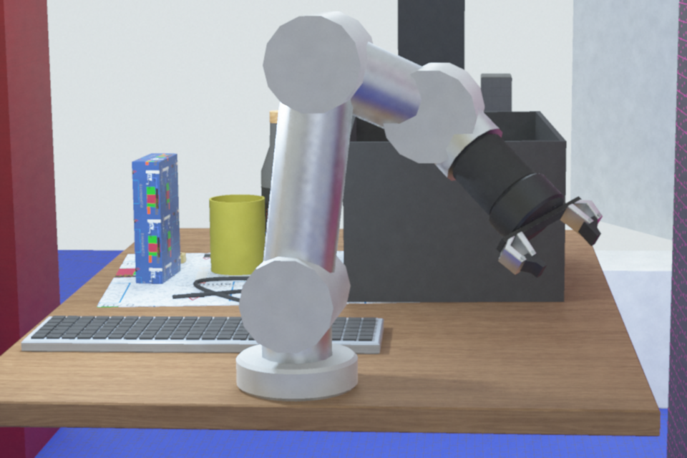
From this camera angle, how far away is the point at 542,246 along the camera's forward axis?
6.873 ft

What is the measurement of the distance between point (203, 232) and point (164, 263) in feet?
1.363

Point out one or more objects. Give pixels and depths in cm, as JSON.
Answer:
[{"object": "keyboard", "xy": [177, 334], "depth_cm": 188.4}, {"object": "mug", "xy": [237, 233], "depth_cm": 229.2}]

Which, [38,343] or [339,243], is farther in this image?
[339,243]

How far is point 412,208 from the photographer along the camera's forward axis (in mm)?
2092

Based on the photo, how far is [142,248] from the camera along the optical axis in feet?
7.357

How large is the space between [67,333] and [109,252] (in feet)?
16.672

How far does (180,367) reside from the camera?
1.798 m

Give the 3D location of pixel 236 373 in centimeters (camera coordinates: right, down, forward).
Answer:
(-11.8, 16.0, 171.3)

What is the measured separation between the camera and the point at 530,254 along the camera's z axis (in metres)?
1.616

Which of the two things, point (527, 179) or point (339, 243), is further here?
point (339, 243)

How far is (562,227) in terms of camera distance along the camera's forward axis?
2089 millimetres

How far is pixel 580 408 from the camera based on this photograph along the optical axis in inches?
63.74

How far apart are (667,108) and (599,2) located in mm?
725

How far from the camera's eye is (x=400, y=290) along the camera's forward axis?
83.18 inches

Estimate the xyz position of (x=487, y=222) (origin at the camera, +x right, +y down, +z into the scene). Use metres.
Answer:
(0.195, -0.009, 2.092)

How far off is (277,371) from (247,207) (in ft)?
2.184
